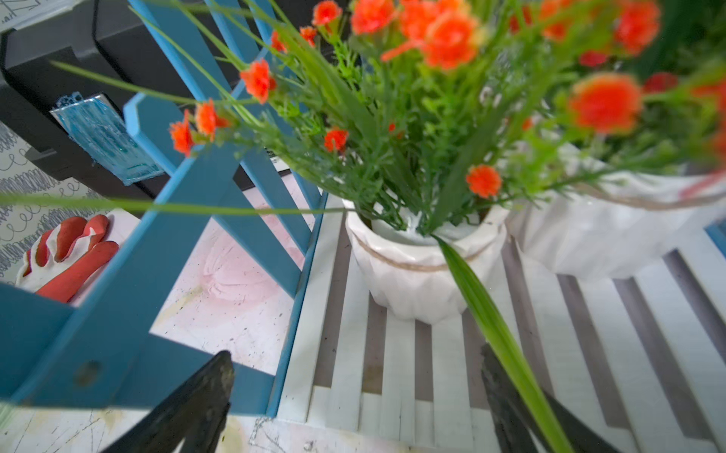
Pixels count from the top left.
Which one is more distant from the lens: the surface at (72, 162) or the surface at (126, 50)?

The surface at (72, 162)

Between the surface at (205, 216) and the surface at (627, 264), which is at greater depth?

The surface at (627, 264)

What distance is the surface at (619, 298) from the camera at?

15.5 cm

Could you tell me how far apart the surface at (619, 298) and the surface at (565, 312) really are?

3.3 cm

